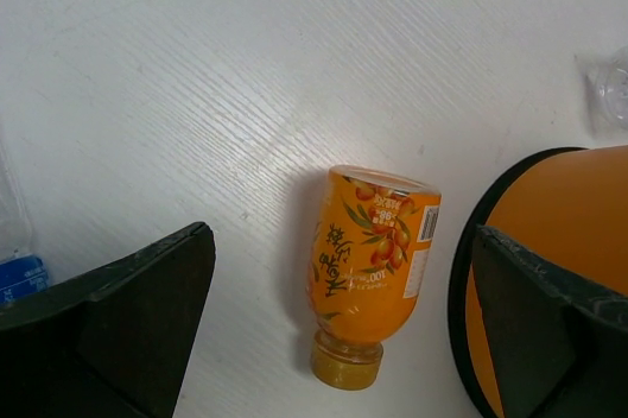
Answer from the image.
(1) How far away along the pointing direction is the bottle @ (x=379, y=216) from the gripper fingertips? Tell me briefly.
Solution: About 1.9 inches.
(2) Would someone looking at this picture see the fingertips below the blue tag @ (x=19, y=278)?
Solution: No.
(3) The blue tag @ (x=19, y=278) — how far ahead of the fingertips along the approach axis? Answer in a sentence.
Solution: The blue tag @ (x=19, y=278) is 0.3 inches ahead.
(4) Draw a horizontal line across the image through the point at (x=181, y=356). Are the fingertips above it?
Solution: Yes.
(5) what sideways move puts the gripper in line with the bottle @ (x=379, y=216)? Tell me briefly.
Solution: Roughly 0.6 inches to the right.
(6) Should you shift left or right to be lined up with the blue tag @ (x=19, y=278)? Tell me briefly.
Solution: Left, judging by the image.
